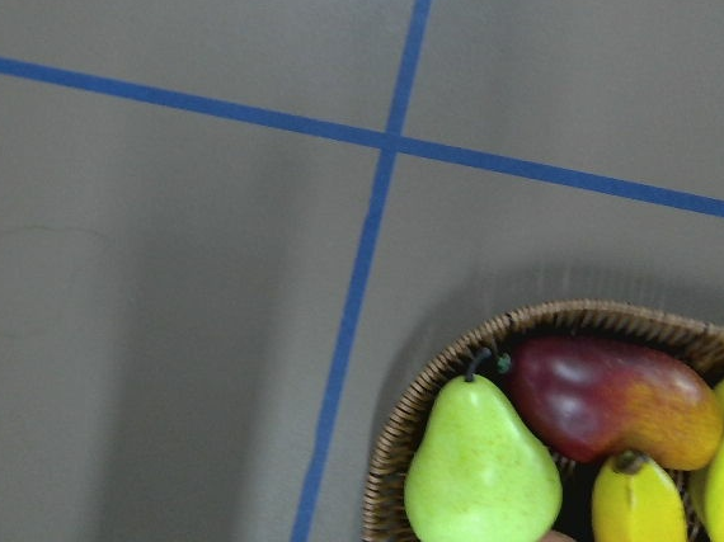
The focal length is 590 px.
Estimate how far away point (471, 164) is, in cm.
34.4
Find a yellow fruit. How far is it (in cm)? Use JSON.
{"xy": [635, 496], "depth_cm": 25.9}
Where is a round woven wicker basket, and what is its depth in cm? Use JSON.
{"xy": [700, 344], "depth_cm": 29.7}
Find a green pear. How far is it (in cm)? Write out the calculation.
Pixel: (483, 481)
Edges: (414, 456), (549, 456)
Apparent size = 549 - 414 = 135 px
True size: about 6.2 cm
Depth = focal length * true size / apparent size = 590 * 6.2 / 135 = 27.1 cm
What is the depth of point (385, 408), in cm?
34.3
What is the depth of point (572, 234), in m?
0.34
